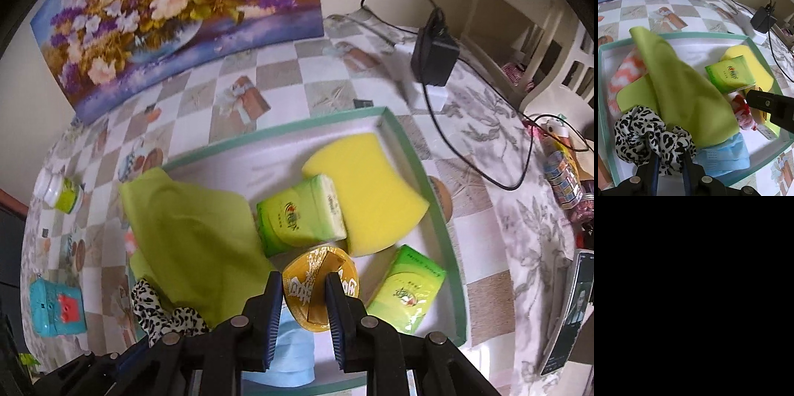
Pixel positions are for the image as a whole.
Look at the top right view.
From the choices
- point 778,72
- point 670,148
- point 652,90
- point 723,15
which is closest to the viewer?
point 670,148

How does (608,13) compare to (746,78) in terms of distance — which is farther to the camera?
(608,13)

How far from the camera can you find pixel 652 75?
0.118 m

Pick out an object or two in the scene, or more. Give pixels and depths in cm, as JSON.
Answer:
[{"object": "lime green cloth", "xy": [680, 90], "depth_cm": 14.4}, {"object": "black-and-white leopard-print scrunchie", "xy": [637, 134], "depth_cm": 10.8}, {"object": "pink-and-white striped cloth", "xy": [626, 76], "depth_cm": 12.3}, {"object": "teal-rimmed tray", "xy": [600, 90], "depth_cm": 14.0}, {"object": "light blue mask pack", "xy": [723, 155], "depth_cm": 13.9}]

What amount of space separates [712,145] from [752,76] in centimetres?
11.2

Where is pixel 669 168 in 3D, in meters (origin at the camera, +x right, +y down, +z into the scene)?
(-0.020, 0.057, 0.101)

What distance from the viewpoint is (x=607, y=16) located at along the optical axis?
0.232 meters

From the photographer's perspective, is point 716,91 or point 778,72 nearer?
point 716,91

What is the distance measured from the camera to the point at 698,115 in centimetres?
16.0

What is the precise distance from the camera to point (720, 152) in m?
0.140

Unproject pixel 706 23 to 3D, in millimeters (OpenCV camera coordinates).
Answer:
(32, -175, 293)

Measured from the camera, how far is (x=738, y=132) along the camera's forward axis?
0.158 metres

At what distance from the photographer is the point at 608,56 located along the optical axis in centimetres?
18.1

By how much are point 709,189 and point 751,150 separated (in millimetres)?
155

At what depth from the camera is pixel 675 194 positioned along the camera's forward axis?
5.42 inches

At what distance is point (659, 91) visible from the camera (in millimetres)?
123

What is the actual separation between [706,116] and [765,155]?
0.437 ft

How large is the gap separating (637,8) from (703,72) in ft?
0.764
